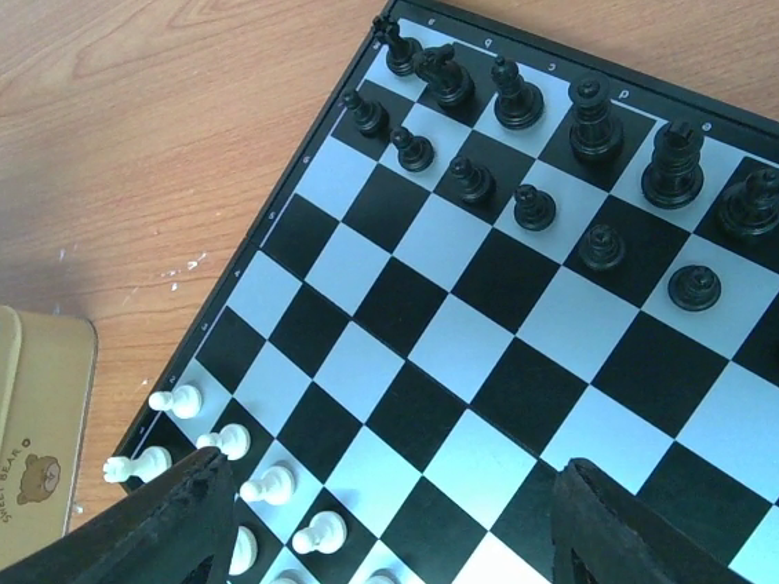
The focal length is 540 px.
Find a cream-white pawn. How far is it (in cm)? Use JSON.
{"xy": [326, 535], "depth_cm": 20.9}
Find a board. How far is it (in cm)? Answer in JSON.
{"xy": [411, 349], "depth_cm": 22.0}
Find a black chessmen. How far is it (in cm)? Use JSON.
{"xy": [672, 176], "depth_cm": 17.3}
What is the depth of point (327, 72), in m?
0.29
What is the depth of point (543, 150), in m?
0.21
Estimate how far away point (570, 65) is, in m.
0.21
